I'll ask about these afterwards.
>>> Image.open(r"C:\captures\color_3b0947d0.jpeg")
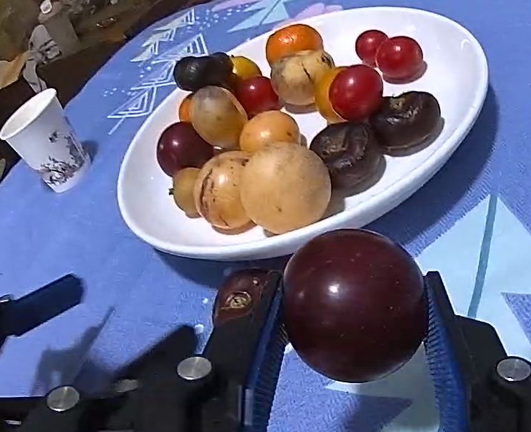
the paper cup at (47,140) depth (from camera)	15in.
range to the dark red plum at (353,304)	4in.
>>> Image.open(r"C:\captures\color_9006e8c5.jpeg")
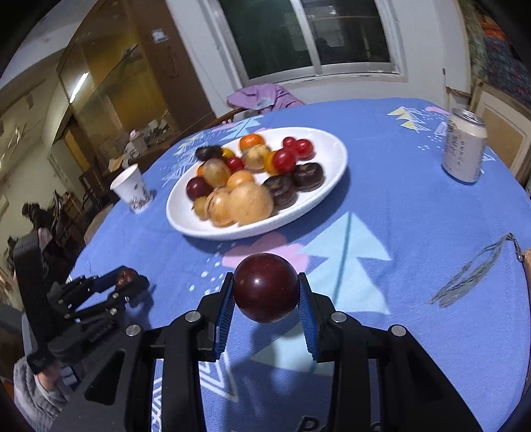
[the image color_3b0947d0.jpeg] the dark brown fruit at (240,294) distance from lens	8in.
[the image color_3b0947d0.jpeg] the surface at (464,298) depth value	7in.
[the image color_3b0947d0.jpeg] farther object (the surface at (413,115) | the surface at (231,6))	The surface at (231,6).
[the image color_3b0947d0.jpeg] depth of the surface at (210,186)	10in.
